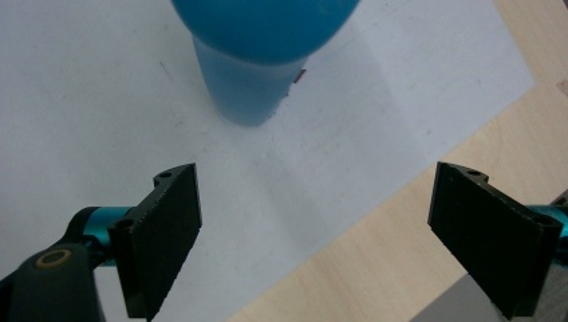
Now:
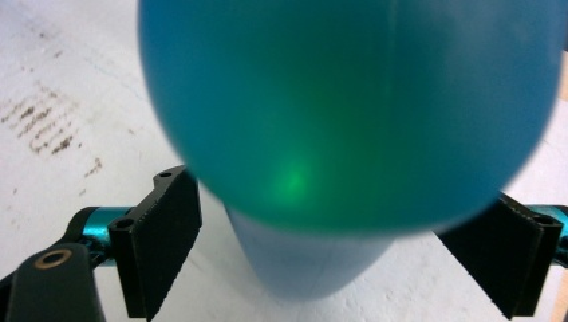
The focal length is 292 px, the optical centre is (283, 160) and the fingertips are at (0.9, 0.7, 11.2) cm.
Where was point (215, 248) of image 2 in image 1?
[185, 69]
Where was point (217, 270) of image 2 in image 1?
[184, 83]
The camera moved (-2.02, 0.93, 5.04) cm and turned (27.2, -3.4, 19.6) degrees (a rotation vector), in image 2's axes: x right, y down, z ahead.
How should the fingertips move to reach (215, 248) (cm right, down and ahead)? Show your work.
In image 1: (185, 69)
Lens distortion: small
Corrected for the turn = (185, 69) rotated by (-27.2, 3.4, -19.6) degrees = (204, 243)
Disparity in x = 204 - 215 = -11 px
Pixels from centre = 204 - 283 = -79 px
Depth = (focal length * move right - pixels from centre * move ahead) / disparity = (292 * (-2.02) - (-79) * 5.04) / (-11) = (-589.84 - (-398.16)) / (-11) = -191.68 / (-11) = 17.4 cm
Right of the camera = (x - centre x) * depth / focal length = (215 - 283) * 17.4 / 292 = -4.1 cm
Down from the camera = (y - centre y) * depth / focal length = (248 - 160) * 17.4 / 292 = 5.2 cm
From the fingertips = (right, down, depth) - fingertips = (-4.1, 5.2, 17.4) - (0.9, 0.7, 11.2) = (-5.0, 4.5, 6.2) cm
Is that point where the fingertips would close? no
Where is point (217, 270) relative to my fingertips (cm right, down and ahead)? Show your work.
In image 1: (184, 83)
Lens distortion: small
Corrected for the turn = (184, 83) rotated by (-27.2, 3.4, -19.6) degrees = (206, 257)
Disparity in y = 257 - 270 = -13 px
Pixels from centre = 257 - 160 = 97 px
Depth = (focal length * move down - pixels from centre * move ahead) / disparity = (292 * 0.93 - 97 * 5.04) / (-13) = (271.56 - 488.88) / (-13) = -217.32 / (-13) = 16.7 cm
Right of the camera = (x - centre x) * depth / focal length = (217 - 283) * 16.7 / 292 = -3.8 cm
Down from the camera = (y - centre y) * depth / focal length = (270 - 160) * 16.7 / 292 = 6.3 cm
From the fingertips = (right, down, depth) - fingertips = (-3.8, 6.3, 16.7) - (0.9, 0.7, 11.2) = (-4.7, 5.6, 5.5) cm
Is that point where the fingertips would close? no
